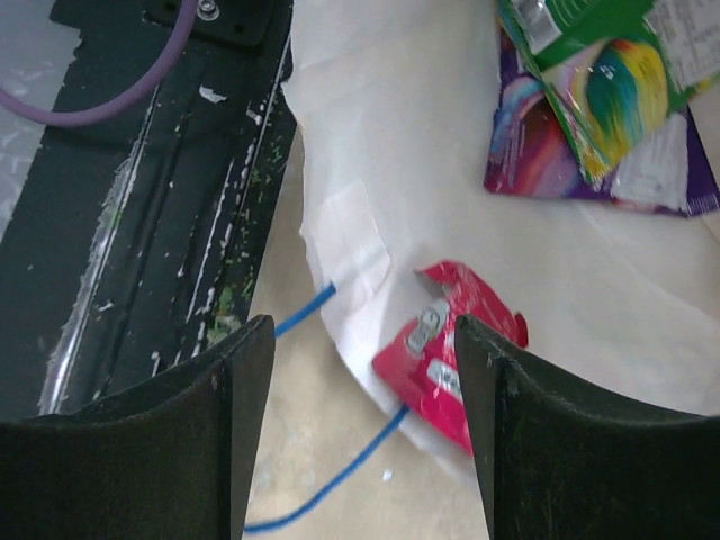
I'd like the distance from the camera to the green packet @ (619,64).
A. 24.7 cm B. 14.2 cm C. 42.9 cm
A. 24.7 cm
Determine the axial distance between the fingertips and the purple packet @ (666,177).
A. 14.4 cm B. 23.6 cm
A. 14.4 cm
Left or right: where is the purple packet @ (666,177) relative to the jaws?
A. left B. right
B. right
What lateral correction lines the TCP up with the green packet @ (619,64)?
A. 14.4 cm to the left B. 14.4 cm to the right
B. 14.4 cm to the right
